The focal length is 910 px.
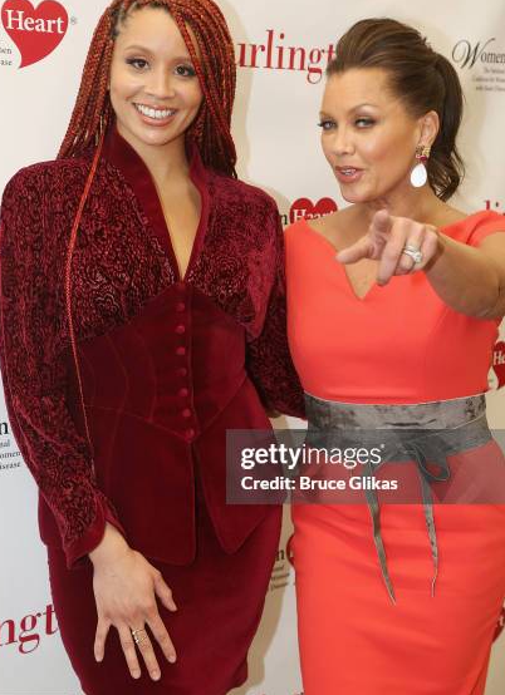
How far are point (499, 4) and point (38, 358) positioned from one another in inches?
63.0

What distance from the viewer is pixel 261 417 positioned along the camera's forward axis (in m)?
1.61

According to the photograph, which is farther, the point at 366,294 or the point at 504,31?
the point at 504,31

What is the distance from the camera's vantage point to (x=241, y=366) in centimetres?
158

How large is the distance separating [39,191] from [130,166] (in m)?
0.16

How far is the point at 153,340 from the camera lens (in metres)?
1.41

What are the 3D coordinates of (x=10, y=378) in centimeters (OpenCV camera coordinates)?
(-36, 5, 136)

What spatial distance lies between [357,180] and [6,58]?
2.67 feet

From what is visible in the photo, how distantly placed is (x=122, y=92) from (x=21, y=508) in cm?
104

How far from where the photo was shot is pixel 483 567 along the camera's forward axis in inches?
61.0

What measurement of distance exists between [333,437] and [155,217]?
1.61 ft

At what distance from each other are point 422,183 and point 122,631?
881 mm

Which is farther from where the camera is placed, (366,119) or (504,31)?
(504,31)

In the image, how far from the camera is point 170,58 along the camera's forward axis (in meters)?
1.38

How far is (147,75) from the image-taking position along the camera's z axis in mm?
1384

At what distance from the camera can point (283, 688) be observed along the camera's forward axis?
2.49 metres

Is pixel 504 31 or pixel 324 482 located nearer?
pixel 324 482

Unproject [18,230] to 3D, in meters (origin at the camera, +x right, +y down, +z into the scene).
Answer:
(-0.34, -0.17, 1.33)

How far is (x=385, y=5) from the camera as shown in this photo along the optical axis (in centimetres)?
221

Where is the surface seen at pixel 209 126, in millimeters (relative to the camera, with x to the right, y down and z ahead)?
(-73, -373, 1522)

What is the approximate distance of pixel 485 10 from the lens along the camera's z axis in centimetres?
229
